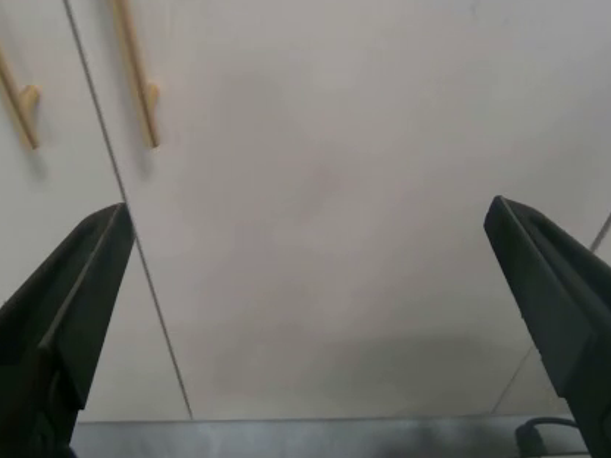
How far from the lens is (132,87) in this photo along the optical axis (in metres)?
0.287

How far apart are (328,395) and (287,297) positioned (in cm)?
23.2

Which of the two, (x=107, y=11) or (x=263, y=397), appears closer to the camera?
(x=107, y=11)

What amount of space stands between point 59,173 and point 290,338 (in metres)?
0.294

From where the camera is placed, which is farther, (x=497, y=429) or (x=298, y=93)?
(x=497, y=429)

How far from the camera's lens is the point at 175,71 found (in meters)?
0.298

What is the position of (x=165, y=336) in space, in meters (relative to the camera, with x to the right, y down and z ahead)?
(-0.154, 0.118, 0.513)

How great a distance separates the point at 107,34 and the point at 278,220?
0.187 m

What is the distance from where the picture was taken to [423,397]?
656 millimetres

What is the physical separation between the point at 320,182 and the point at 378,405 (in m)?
0.418

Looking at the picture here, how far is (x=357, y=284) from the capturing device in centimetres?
46.5

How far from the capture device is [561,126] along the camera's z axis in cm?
35.1

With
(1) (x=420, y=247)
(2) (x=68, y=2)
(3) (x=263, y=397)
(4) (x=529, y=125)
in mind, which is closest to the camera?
(2) (x=68, y=2)

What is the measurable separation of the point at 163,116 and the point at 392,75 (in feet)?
0.504

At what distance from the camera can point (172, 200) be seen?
0.374 meters

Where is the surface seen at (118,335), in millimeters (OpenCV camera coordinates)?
(-204, 116, 505)

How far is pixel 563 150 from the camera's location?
367mm

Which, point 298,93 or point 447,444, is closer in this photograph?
point 298,93

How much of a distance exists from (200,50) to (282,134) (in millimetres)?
80

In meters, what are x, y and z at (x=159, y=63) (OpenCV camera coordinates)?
(-0.091, -0.103, 0.294)

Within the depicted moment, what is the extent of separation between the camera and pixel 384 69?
1.013ft

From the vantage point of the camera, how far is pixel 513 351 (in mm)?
577

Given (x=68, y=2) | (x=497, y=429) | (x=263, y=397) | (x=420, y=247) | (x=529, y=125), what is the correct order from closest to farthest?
(x=68, y=2)
(x=529, y=125)
(x=420, y=247)
(x=263, y=397)
(x=497, y=429)
